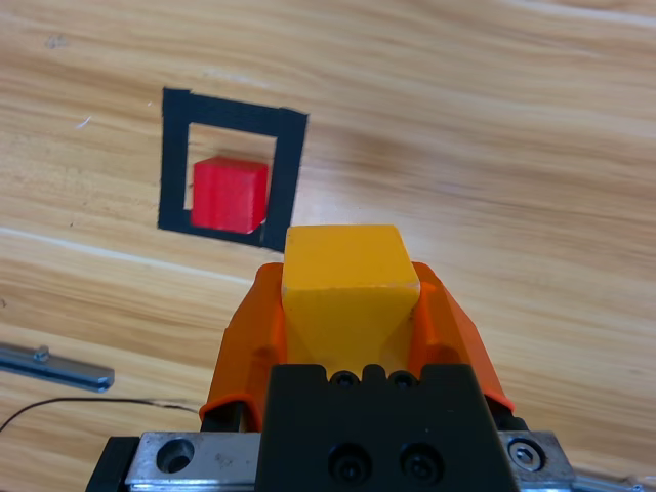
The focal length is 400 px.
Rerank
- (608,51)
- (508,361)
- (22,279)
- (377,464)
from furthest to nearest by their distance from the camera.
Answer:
(22,279)
(508,361)
(608,51)
(377,464)

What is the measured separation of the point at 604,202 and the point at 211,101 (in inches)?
10.83

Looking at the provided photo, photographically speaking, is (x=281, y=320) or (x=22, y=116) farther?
(x=22, y=116)

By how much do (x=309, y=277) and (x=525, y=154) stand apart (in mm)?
211

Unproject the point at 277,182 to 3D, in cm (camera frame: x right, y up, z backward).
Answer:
(-3.6, 5.1, -28.7)

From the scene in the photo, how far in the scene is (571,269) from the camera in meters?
0.29

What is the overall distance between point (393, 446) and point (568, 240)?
26.8 centimetres

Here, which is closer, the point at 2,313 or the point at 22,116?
the point at 22,116

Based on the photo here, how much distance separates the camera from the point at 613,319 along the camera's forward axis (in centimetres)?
29.5

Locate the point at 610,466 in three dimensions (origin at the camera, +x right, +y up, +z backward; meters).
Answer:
(0.241, -0.181, -0.338)

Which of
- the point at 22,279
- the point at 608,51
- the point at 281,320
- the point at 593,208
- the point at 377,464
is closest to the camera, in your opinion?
the point at 377,464

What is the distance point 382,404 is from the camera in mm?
75

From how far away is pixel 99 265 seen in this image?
0.32m

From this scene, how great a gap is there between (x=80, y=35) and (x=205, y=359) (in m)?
0.26

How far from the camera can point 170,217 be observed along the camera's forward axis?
11.98 inches

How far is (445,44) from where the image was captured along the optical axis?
0.25 m

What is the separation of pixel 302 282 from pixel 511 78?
21.6 cm

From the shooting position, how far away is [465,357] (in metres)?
0.10

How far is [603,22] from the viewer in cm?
23.5

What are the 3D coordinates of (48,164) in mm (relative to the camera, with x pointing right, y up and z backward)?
(-211, 68, -301)

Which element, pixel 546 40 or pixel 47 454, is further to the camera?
pixel 47 454

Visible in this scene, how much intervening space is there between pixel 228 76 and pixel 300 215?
0.347 ft

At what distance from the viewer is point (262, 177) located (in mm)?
271
